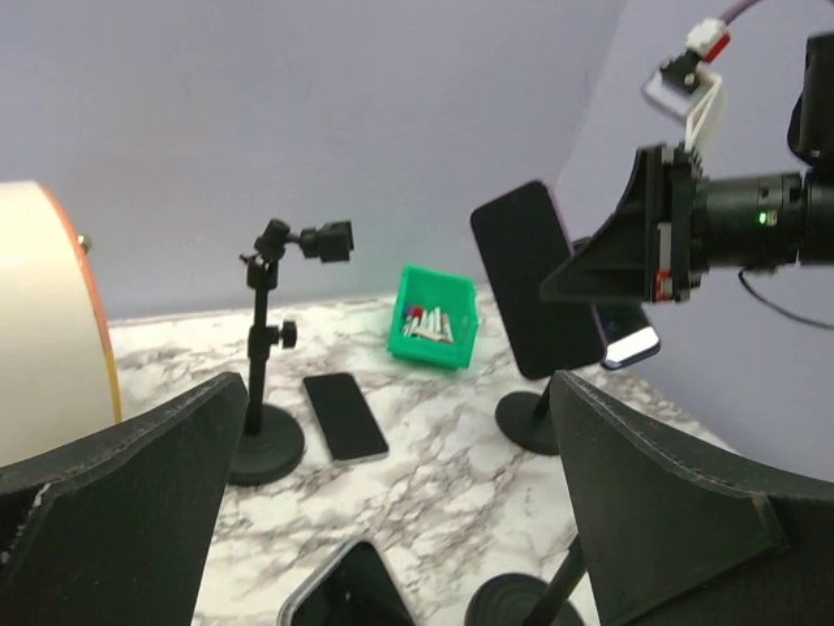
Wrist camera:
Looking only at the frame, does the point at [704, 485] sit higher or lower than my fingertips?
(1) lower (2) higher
1
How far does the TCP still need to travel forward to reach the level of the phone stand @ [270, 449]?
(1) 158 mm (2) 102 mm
1
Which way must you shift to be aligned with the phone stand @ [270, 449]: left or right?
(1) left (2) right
1
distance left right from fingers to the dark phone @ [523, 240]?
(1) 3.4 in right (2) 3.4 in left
1
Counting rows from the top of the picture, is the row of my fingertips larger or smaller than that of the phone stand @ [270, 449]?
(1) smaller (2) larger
1
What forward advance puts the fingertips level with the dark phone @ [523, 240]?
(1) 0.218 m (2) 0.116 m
1
